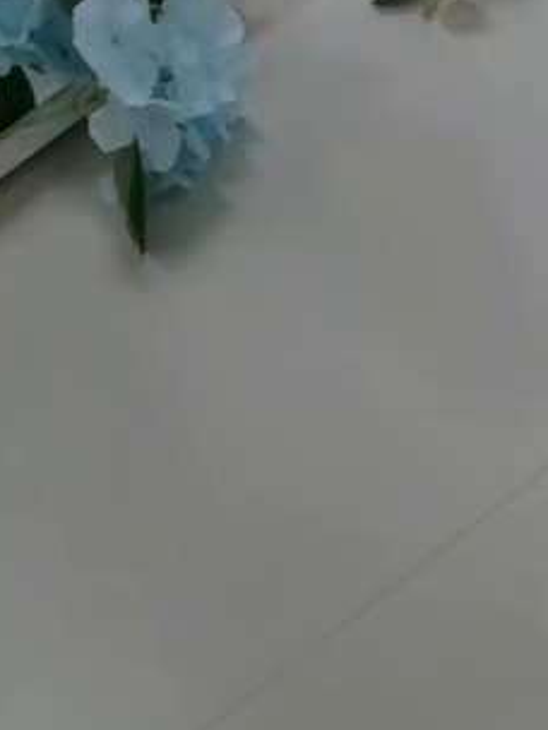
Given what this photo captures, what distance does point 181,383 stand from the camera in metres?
0.52

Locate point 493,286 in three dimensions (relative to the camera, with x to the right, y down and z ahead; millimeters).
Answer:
(110, -38, 488)

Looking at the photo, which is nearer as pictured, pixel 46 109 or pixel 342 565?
pixel 342 565

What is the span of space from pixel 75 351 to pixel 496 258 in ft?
0.81

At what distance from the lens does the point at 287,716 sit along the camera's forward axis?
15.09 inches

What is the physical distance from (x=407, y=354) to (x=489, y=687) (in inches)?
6.99

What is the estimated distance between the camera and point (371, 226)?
545mm

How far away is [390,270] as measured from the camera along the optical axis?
1.707 feet

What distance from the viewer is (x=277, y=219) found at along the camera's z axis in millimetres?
578

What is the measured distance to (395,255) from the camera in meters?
0.53

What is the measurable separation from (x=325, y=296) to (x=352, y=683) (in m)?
0.22

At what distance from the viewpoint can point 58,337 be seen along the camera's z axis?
0.59 meters

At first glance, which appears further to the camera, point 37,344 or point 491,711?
point 37,344

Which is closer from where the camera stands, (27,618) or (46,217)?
(27,618)

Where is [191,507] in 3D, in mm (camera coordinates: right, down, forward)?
(-42, 72, 469)

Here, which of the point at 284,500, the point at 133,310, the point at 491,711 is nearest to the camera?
the point at 491,711

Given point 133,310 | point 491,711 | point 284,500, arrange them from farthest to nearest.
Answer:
point 133,310 > point 284,500 > point 491,711

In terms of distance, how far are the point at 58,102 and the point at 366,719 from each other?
48.4cm

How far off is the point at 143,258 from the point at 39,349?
8.6cm

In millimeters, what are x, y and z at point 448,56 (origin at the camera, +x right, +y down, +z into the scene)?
(106, -188, 613)

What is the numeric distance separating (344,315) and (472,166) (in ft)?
0.38

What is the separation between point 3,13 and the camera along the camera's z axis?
1.988 ft

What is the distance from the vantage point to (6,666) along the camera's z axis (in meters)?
0.45
